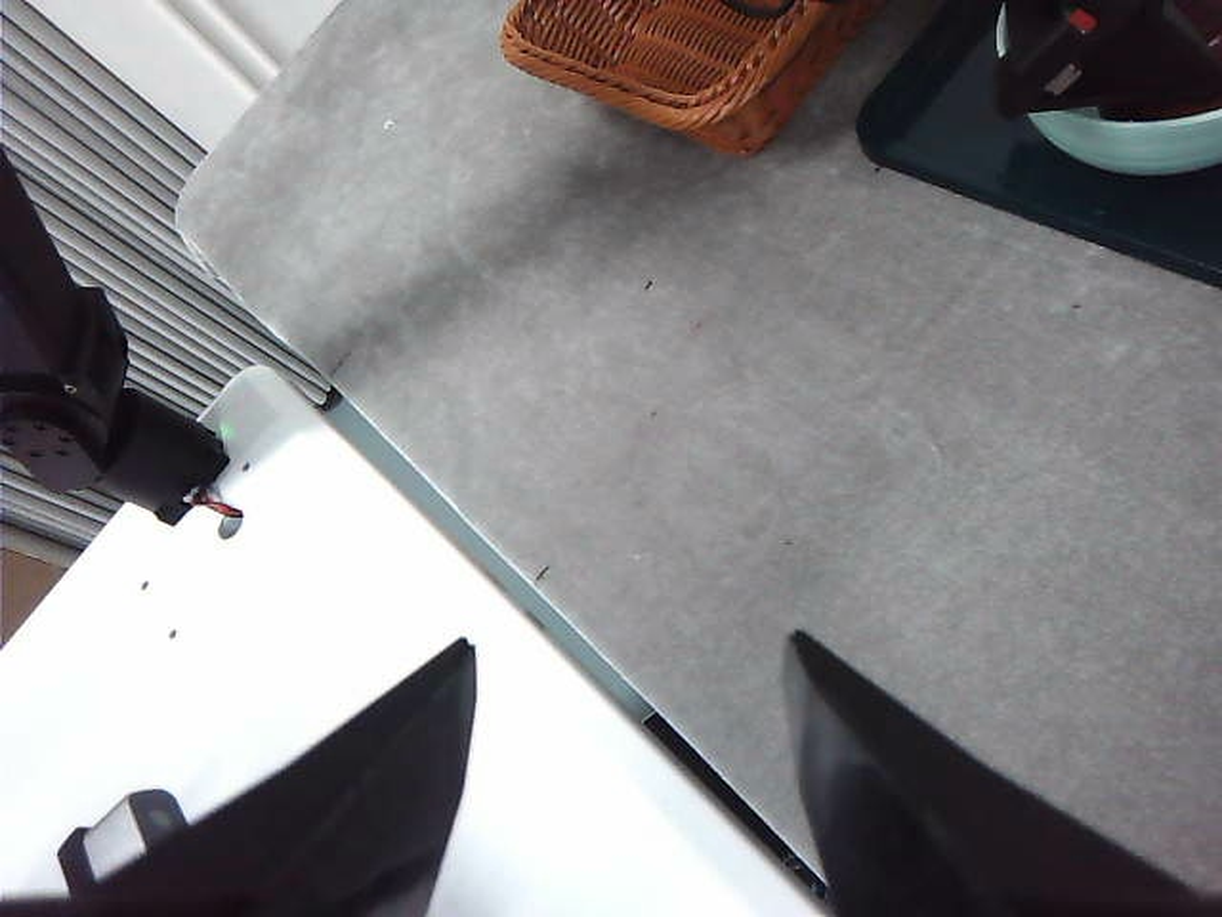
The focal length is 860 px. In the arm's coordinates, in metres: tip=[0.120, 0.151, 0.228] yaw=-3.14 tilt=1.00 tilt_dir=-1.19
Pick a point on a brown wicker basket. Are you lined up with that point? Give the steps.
Brown wicker basket: pixel (701, 67)
Going straight down, the gripper lands at: (936, 835)
Offset right in the image ~ -0.056 m
Offset up in the image ~ 0.391 m
Image right, in the arm's axes = (cos(yaw), sin(yaw)) = (cos(-3.14), sin(-3.14)) = (-1.000, -0.002)
Image up, in the arm's axes = (-sin(yaw), cos(yaw)) = (0.002, -1.000)
Move = offset right * image right + offset up * image up = -0.056 * (-1.000, -0.002) + 0.391 * (0.002, -1.000) = (0.057, -0.391) m
New position = tip + move = (0.120, 0.151) + (0.057, -0.391) = (0.177, -0.240) m
Distance to move = sqrt(0.057**2 + (-0.391)**2) = 0.395 m
Lined up (within 0.02 m)? 0.395 >= 0.02, so no
